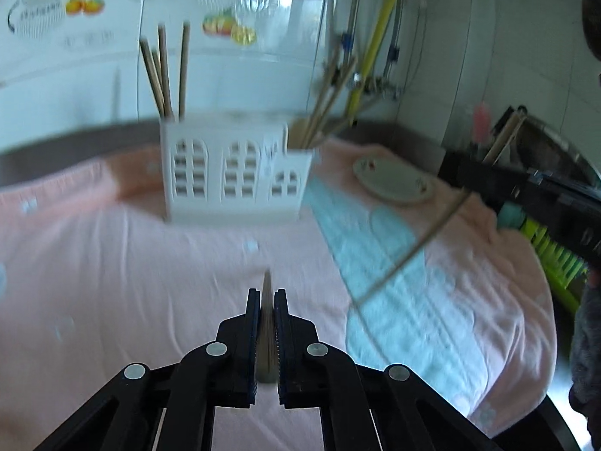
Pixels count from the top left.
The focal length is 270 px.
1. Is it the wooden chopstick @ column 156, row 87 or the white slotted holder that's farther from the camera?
The white slotted holder
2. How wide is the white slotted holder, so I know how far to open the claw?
18.6 cm
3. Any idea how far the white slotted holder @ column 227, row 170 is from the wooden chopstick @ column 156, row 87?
12.9 cm
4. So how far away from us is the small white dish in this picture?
53.6 cm
